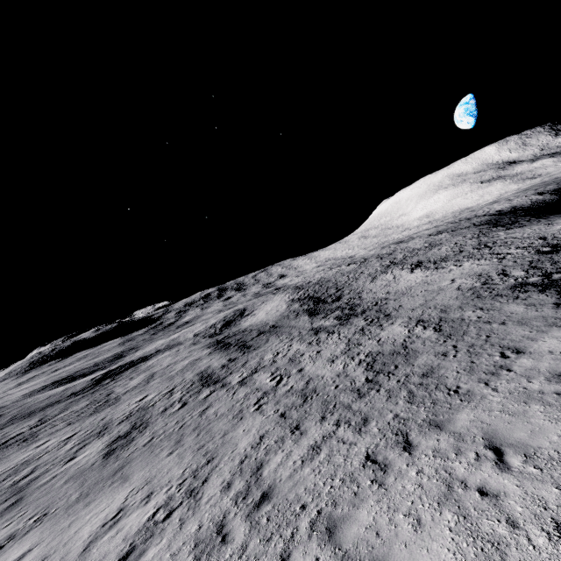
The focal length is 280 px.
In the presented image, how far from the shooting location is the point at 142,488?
11070mm

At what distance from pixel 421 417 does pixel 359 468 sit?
8.81ft

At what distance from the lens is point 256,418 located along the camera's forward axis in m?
13.6

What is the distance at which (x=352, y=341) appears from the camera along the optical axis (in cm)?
2097

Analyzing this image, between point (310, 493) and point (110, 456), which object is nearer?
point (310, 493)

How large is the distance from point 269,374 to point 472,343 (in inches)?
496

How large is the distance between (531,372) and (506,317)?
7.73 metres

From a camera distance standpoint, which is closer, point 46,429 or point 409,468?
point 409,468

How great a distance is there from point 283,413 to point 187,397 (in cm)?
1186

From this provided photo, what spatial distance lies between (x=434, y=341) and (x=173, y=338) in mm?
60306

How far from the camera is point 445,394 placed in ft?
31.0

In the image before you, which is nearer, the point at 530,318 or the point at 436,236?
the point at 530,318

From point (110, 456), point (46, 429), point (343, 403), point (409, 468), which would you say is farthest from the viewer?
point (46, 429)

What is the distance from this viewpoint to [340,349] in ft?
66.0

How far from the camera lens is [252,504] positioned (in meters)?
7.64

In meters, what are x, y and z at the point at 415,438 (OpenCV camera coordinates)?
(3.73, 4.35, 7.72)

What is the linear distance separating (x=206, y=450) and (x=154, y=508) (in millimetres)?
3084

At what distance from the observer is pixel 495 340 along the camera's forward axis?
12.7 m

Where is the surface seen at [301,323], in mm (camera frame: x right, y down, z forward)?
(2761, 5578, 36062)

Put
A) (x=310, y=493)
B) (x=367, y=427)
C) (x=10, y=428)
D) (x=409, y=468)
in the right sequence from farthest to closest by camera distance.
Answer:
(x=10, y=428), (x=367, y=427), (x=310, y=493), (x=409, y=468)

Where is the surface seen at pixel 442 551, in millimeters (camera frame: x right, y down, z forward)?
(2581, 4330, 4477)

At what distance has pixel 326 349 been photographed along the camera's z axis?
21.3 m

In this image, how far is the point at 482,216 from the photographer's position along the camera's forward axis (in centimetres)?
7431
